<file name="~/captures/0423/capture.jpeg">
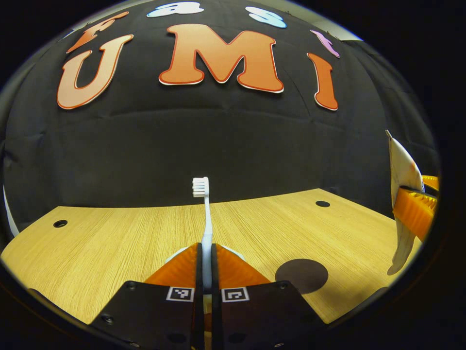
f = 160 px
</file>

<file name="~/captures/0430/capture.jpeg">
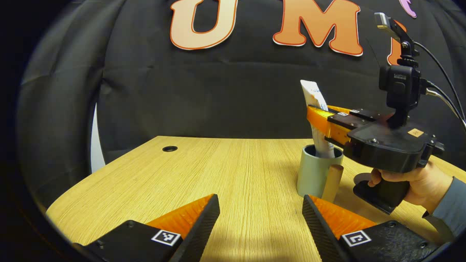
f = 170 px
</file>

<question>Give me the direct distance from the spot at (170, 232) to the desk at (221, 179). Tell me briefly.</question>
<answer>I'd say 0.334 metres.</answer>
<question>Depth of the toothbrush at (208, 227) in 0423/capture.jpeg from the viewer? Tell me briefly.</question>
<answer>It's about 0.166 metres away.</answer>
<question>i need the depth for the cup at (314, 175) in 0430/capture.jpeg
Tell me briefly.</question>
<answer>Looks like 0.275 metres.</answer>
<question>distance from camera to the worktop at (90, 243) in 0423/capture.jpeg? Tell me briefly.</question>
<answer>0.218 metres.</answer>
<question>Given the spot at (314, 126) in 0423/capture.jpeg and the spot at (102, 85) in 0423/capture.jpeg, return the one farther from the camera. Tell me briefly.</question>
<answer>That's the spot at (314, 126) in 0423/capture.jpeg.</answer>
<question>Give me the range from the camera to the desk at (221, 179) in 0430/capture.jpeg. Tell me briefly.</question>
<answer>I'd estimate 0.402 metres.</answer>
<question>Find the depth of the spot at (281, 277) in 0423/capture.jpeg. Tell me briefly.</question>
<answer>Depth: 0.215 metres.</answer>
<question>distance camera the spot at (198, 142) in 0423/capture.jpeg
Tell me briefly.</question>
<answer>The spot at (198, 142) in 0423/capture.jpeg sits about 0.434 metres away.</answer>
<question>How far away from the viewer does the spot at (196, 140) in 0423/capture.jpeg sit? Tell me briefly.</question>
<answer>I'd estimate 0.429 metres.</answer>
